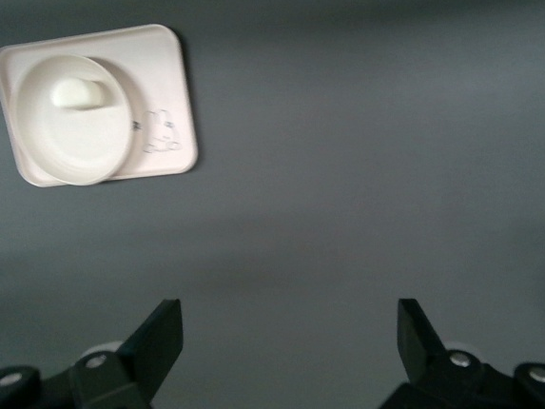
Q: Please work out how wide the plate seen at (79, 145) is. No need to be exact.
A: Looks like 8 inches.
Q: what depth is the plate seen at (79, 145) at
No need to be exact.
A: About 23 inches from the camera.
